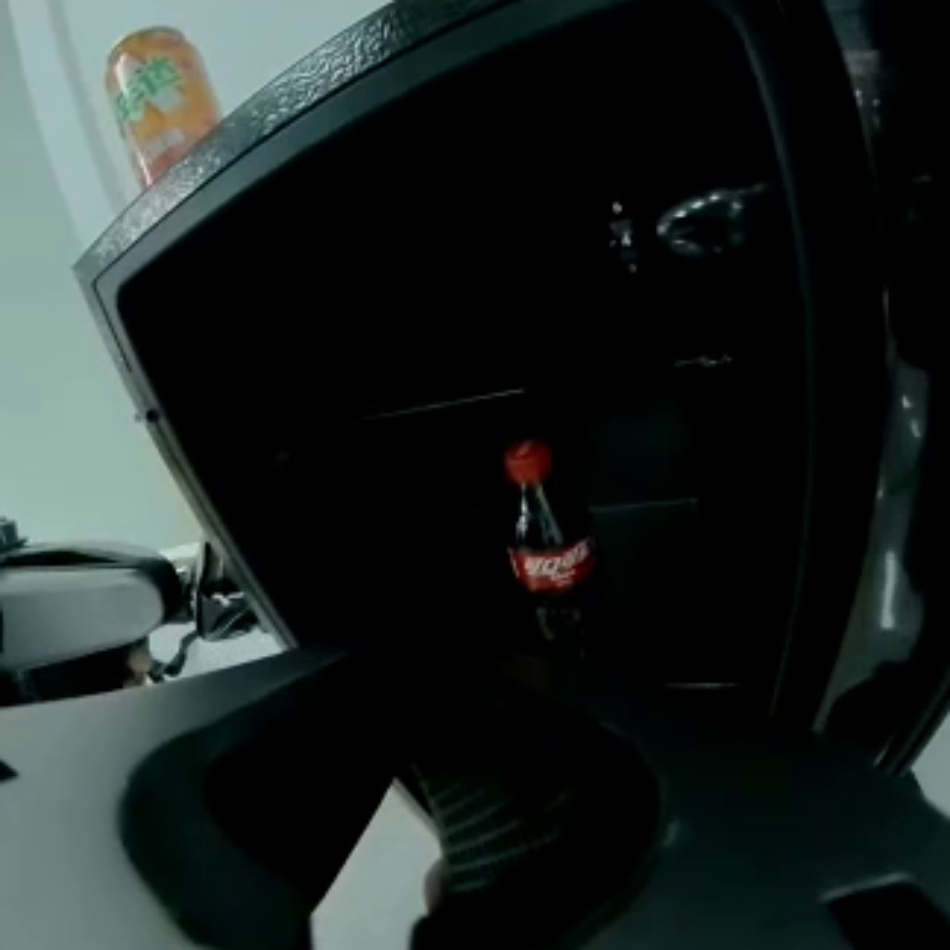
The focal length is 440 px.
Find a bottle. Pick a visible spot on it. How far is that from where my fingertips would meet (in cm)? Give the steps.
Where the fingertips would meet: at (389, 630), depth ~ 10.7 cm
Bottle: at (549, 552), depth ~ 27.9 cm
Forward = object depth - fingertip depth = 27.9 - 10.7 = 17.2 cm
Right of the fingertips ~ 9.5 cm
Down from the fingertips ~ 3.3 cm
Total distance = sqrt(forward**2 + right**2 + down**2) = sqrt(17.2**2 + 9.5**2 + 3.3**2) = 19.9 cm
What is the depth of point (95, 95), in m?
0.52
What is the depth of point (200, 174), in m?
0.17
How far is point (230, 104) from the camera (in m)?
0.48
